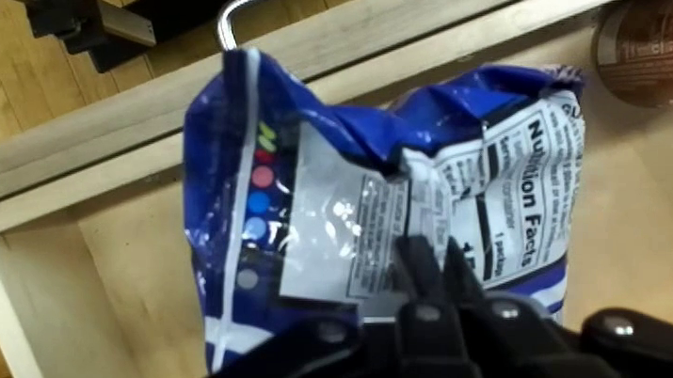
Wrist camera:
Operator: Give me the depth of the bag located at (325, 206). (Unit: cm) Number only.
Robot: 16.7
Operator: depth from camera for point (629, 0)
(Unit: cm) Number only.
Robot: 30.9
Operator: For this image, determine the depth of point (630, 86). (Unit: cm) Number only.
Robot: 31.6
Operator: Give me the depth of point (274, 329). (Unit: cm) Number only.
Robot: 17.2
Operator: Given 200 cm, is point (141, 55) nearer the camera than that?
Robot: yes
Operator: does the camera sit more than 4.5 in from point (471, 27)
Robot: yes
